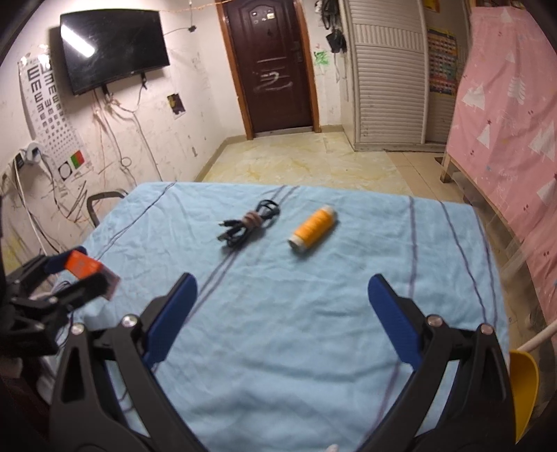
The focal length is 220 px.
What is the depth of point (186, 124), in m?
1.652
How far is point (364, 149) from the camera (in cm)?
188.6
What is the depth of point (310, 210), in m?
0.233
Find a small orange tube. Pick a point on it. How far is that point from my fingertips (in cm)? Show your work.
Where the fingertips would meet: at (283, 278), depth ~ 12.9 cm
Small orange tube: at (316, 226), depth ~ 20.0 cm
Forward = object depth - fingertip depth = 20.0 - 12.9 = 7.1 cm
Right of the fingertips ~ 3.1 cm
Down from the fingertips ~ -2.9 cm
Total distance = sqrt(forward**2 + right**2 + down**2) = sqrt(7.1**2 + 3.1**2 + (-2.9)**2) = 8.3 cm
